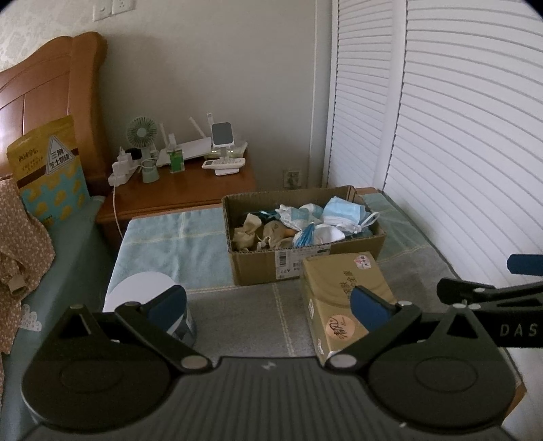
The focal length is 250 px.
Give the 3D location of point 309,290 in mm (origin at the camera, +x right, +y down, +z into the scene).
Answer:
(47, 73, 285)

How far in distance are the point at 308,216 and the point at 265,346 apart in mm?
194

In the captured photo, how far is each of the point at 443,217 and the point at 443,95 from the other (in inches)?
8.74

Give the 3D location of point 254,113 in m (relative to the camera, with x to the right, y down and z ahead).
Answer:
(-0.052, -0.433, 0.892)

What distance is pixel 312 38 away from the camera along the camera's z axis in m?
0.737

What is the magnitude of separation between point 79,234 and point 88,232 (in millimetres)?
27

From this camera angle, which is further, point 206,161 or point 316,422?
point 206,161

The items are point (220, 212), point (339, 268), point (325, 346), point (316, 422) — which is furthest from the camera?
point (220, 212)

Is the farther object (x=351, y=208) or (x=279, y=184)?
(x=279, y=184)

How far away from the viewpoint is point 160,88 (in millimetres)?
756

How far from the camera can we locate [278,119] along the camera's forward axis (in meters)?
0.924

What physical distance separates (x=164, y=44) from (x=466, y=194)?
975 mm

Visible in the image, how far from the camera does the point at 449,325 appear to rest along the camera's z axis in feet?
0.215

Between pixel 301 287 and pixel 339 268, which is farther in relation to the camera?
pixel 301 287

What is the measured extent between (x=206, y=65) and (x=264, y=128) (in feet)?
1.099

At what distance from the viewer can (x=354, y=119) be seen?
72.0 cm

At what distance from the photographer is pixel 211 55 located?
2.395ft

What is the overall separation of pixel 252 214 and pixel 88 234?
52.0cm

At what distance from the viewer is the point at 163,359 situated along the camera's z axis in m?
0.061

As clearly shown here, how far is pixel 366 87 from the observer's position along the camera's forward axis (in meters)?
0.608

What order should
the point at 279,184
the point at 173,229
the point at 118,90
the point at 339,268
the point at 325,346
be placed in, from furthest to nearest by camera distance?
the point at 279,184 > the point at 118,90 > the point at 173,229 > the point at 339,268 > the point at 325,346

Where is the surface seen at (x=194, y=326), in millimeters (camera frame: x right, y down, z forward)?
(-90, 122, 285)

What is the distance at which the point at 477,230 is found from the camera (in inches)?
11.78
